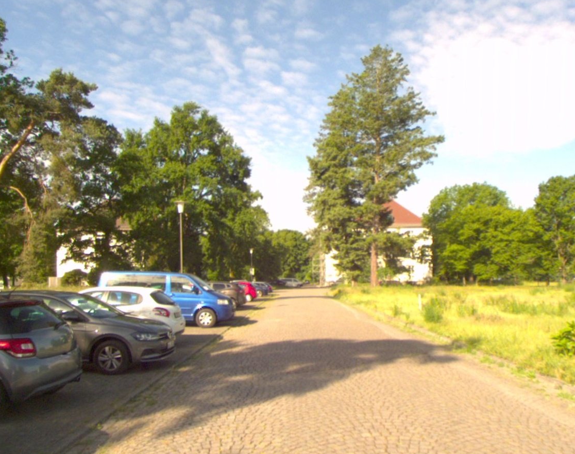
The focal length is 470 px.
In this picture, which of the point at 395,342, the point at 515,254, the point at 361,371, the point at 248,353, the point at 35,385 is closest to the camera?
the point at 35,385

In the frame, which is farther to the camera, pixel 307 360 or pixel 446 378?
pixel 307 360

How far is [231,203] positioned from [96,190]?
21626 mm

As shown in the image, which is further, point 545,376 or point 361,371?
point 361,371

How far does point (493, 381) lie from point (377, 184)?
46457 millimetres

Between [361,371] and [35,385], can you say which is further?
[361,371]

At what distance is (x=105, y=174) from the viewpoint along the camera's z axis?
2123 inches

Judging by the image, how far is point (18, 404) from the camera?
5.27 metres

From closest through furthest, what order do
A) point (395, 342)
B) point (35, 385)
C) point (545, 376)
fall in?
point (35, 385) < point (545, 376) < point (395, 342)

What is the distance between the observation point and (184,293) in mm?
17999

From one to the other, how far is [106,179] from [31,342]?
171 feet

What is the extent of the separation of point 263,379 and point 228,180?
2569 inches

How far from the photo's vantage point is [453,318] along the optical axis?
15647 mm

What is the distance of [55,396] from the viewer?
5766mm

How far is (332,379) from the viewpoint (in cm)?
763

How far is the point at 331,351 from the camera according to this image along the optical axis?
10446 millimetres

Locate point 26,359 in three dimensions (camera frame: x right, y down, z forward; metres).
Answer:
(-3.00, 1.55, 5.47)

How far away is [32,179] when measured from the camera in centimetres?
4250

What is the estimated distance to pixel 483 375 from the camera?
7.96 m

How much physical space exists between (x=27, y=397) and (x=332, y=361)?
5516 mm

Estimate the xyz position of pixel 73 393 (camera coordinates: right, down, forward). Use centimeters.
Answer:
(-291, 228, 636)

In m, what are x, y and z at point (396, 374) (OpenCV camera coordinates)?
(1.95, 2.60, 7.94)

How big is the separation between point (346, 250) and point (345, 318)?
1475 inches
